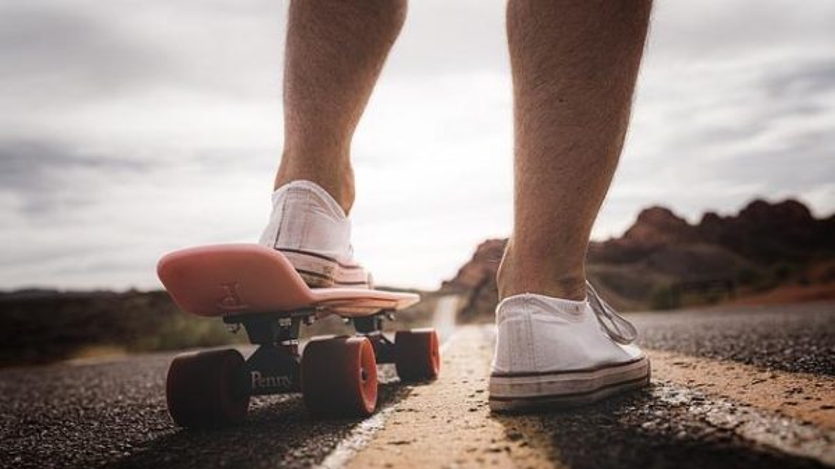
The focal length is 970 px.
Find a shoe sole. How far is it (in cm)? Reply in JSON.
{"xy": [565, 387], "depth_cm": 84.3}
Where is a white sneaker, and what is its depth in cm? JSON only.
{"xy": [562, 352], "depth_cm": 85.5}
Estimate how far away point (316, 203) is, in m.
1.010
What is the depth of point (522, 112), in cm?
89.6
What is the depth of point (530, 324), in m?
0.869
